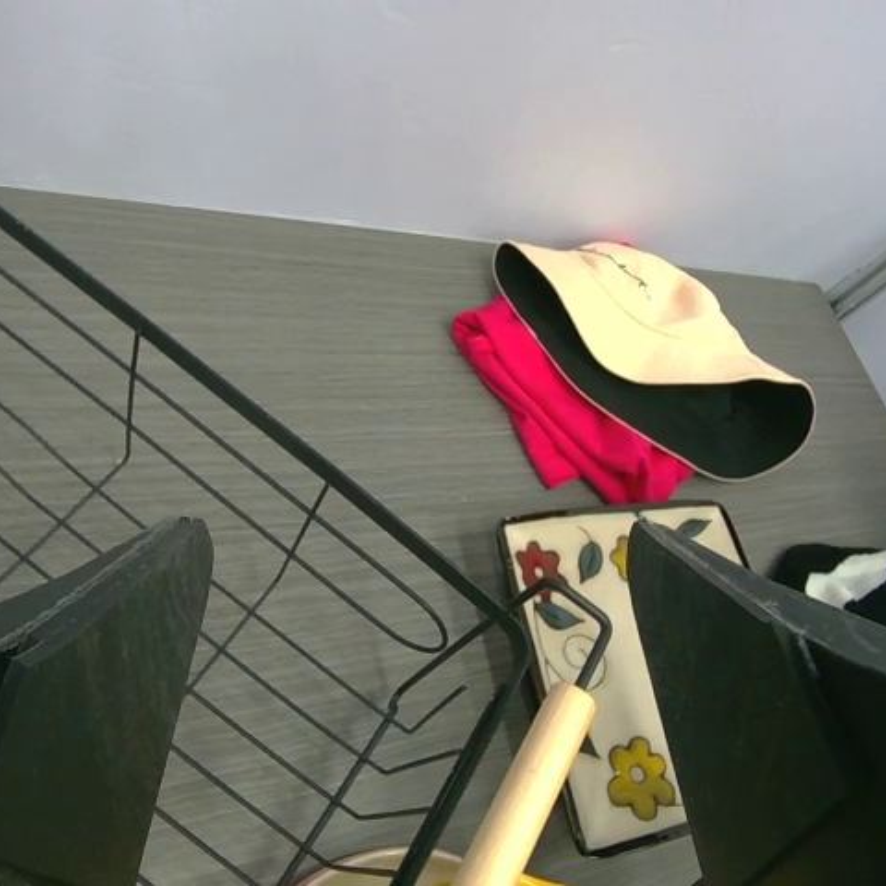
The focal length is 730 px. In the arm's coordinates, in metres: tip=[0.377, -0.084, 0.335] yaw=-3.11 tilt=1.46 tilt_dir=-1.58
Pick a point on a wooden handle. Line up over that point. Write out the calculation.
Wooden handle: pixel (515, 820)
Where the gripper would land: (215, 771)
Gap right in the image ≈ 0.075 m
Gap up in the image ≈ -0.041 m
Image right, in the arm's axes = (cos(yaw), sin(yaw)) = (cos(-3.11), sin(-3.11)) = (-1.000, -0.032)
Image up, in the arm's axes = (-sin(yaw), cos(yaw)) = (0.032, -1.000)
Move = gap right * image right + gap up * image up = 0.075 * (-1.000, -0.032) + (-0.041) * (0.032, -1.000) = (-0.076, 0.039) m
Goal = tip + move = (0.377, -0.084) + (-0.076, 0.039) = (0.301, -0.045) m
Length of the move = sqrt((-0.076)^2 + 0.039^2) = 0.085 m
Already lined up (within 0.02 m)? 0.085 >= 0.02, so no
